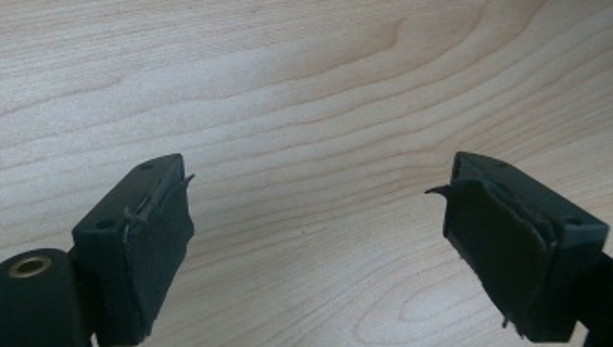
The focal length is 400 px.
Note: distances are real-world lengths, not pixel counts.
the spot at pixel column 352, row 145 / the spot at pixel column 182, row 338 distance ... 10.8 cm.
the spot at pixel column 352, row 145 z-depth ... 18.2 cm.
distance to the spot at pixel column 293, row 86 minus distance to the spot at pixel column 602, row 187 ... -2.9 cm.
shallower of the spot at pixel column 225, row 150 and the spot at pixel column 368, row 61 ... The spot at pixel column 225, row 150.
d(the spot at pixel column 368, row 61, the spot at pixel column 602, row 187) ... 13.9 cm.
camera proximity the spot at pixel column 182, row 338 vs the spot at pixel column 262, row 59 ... The spot at pixel column 182, row 338.
